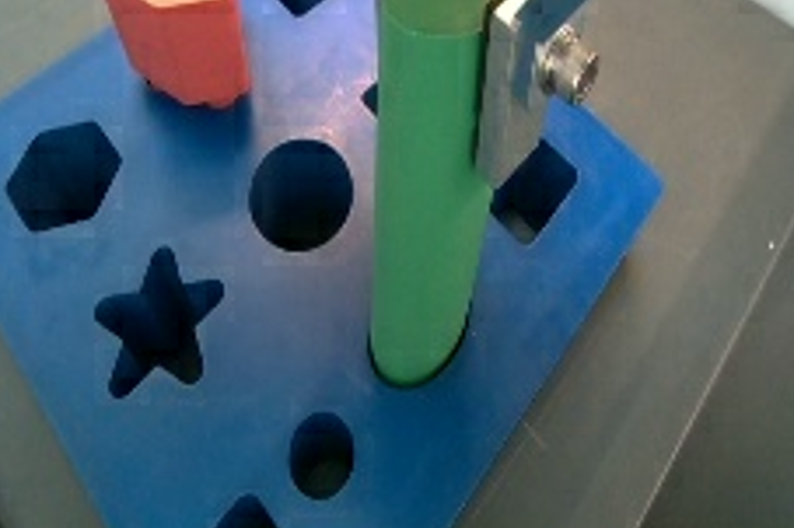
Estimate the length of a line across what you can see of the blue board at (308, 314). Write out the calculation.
Physical size ≈ 22.8 cm
Edge pixels: (41, 78), (484, 470)
Size in pixels = √((484 - 41)² + (470 - 78)²) = 592 px
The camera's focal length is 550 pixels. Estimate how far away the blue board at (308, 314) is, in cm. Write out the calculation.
Distance = focal length × physical size / size in pixels = 550 × 22.8 / 592 = 21.2 cm
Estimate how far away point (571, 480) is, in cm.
23.8
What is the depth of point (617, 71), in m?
0.346
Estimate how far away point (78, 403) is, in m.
0.186
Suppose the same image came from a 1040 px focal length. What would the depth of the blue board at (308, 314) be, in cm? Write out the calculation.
Distance = focal length × physical size / size in pixels = 1040 × 22.8 / 592 = 40.1 cm
